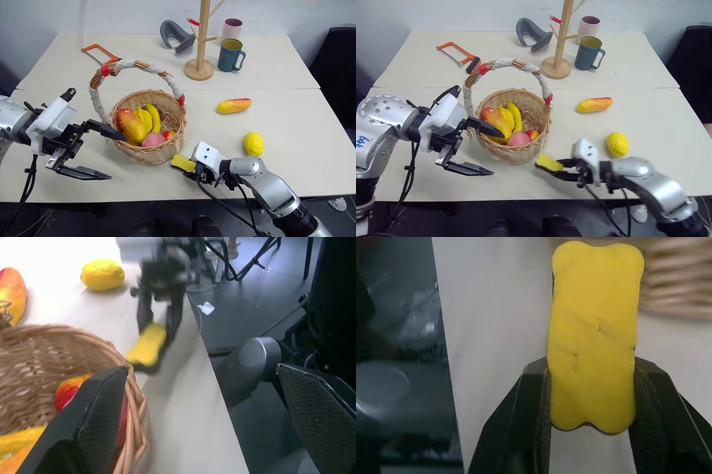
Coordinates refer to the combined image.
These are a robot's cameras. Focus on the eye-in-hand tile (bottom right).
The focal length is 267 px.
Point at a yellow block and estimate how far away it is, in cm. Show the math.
Pixel: (592, 336)
Edge pixels: (548, 335), (636, 340)
Apparent size = √((636 - 548)² + (340 - 335)²) = 88 px
Physical size ≈ 2.8 cm
Depth = focal length × physical size / apparent size = 267 × 2.8 / 88 = 8.5 cm
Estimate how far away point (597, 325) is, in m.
0.085
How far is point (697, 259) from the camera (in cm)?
11.9
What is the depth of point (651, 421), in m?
0.066
